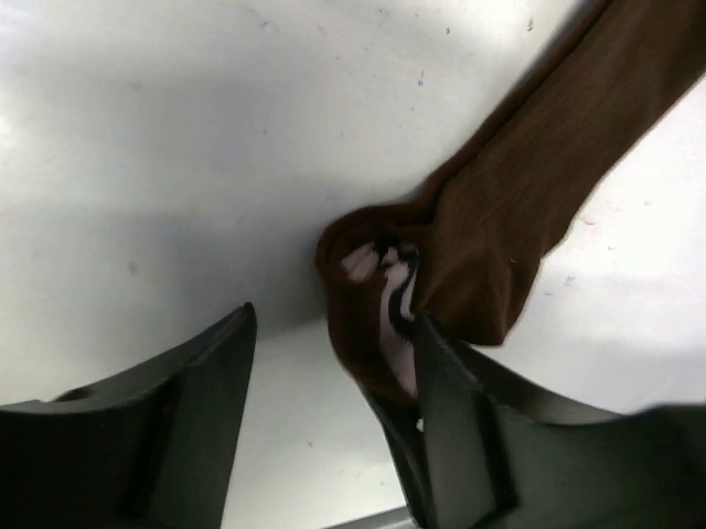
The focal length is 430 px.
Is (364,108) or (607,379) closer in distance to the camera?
(364,108)

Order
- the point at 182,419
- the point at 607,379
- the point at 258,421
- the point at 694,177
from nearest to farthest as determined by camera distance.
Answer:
the point at 182,419
the point at 258,421
the point at 694,177
the point at 607,379

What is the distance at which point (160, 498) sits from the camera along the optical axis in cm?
7.6

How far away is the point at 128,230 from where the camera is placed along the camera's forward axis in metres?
0.121

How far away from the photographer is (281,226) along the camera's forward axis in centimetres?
14.3

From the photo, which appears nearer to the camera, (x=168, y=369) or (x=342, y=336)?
(x=168, y=369)

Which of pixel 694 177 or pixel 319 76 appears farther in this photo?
pixel 694 177

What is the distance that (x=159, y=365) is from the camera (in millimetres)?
92

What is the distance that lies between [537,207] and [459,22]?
8.9 cm

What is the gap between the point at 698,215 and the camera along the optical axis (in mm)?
281

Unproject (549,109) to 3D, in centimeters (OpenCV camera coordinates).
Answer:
(7.7, -6.2, 16.7)

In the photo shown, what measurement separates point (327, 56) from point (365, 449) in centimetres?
19.4

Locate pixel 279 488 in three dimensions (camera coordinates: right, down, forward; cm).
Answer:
(-3.6, 11.1, 21.5)

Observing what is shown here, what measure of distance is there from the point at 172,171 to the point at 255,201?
2.6 cm

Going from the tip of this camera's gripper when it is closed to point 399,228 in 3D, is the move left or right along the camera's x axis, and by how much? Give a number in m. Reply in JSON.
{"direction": "right", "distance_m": 0.024}

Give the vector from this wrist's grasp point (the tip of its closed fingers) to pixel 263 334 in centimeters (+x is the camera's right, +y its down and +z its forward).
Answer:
(-2.7, 0.8, 1.3)

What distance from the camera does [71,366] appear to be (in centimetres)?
13.3

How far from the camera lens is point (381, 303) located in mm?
149

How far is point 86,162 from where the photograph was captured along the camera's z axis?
0.108 metres

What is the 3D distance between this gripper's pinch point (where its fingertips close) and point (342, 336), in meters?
0.007

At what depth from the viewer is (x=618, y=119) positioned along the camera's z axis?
7.32 inches

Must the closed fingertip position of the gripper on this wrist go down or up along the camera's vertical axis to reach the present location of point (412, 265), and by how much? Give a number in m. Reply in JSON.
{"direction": "up", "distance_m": 0.019}

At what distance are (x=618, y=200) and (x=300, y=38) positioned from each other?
0.194m

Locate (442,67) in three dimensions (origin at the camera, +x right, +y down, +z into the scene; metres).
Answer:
(0.030, -0.066, 0.141)

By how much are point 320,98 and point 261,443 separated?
147 mm

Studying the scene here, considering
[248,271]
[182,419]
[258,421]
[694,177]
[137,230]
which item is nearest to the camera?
[182,419]

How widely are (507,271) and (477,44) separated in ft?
0.329
